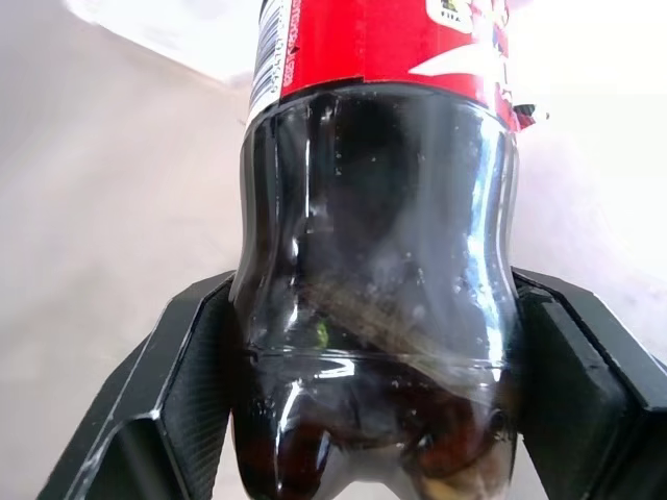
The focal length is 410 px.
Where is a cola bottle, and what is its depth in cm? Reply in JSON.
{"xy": [376, 364], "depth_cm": 6.3}
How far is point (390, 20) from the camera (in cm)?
7.0
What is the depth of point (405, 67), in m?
0.069
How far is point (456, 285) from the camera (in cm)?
6.6
